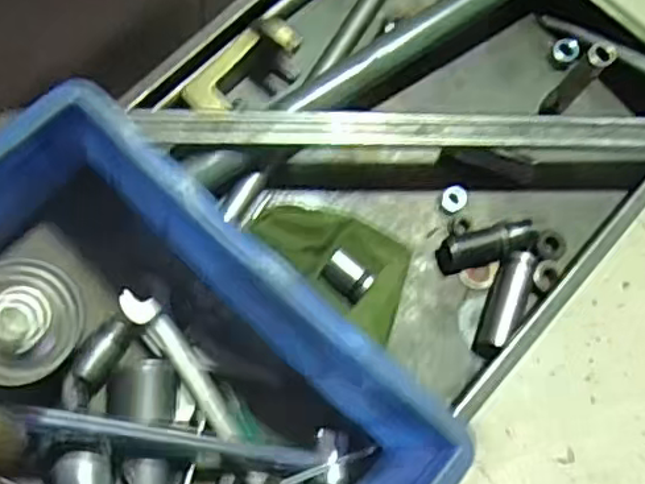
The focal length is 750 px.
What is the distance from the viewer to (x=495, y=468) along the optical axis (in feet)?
4.278

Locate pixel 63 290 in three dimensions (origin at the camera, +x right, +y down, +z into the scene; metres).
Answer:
(-0.139, 0.026, 0.391)

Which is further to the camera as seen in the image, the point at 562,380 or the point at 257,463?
the point at 562,380

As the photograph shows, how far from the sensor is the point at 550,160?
66.3cm

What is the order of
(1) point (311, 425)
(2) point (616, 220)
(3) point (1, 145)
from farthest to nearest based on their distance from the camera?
(2) point (616, 220) → (1) point (311, 425) → (3) point (1, 145)

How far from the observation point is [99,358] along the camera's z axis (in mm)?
510

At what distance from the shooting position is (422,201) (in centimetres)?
64.3

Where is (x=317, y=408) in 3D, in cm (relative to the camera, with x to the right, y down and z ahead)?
(-0.4, 12.3, 55.2)

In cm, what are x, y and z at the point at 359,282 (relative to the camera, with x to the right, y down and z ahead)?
(2.9, 3.2, 58.9)

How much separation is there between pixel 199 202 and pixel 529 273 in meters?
0.298

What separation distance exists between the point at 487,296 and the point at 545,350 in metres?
0.818

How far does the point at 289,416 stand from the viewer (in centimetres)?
55.1

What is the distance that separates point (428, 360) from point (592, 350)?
0.878 meters

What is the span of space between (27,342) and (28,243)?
0.180 meters

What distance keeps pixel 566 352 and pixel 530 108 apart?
0.800m

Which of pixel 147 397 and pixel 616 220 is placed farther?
pixel 616 220

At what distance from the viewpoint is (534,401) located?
52.79 inches

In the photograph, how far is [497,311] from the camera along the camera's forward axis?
0.609m

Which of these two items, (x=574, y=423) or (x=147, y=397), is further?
(x=574, y=423)

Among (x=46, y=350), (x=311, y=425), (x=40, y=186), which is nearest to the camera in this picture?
(x=46, y=350)

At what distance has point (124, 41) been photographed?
0.753 meters

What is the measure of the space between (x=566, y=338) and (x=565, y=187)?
0.776m

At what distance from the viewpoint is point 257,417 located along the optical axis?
0.547m
